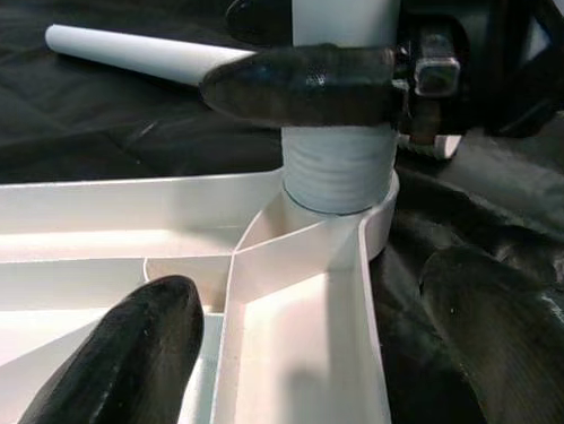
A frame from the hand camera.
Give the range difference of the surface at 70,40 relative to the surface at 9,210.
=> My estimate is 17.5 cm.
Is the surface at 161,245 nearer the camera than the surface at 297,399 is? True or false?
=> false
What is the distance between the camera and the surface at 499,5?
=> It's roughly 13.9 cm from the lens.
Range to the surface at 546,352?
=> About 6.4 cm from the camera.
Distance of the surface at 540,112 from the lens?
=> Estimated at 14.3 cm.
